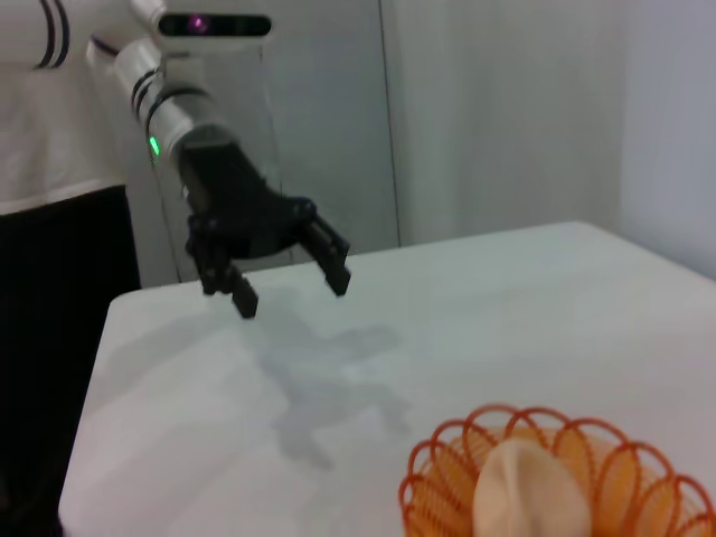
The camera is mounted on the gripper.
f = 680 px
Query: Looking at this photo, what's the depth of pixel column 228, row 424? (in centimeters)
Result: ~51.0 centimeters.
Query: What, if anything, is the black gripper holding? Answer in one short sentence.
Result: The gripper is not holding anything.
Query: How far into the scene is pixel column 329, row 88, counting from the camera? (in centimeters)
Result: ~190.3 centimeters.
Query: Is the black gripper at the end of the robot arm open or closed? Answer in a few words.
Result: It is open.
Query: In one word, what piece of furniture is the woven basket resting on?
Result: Table
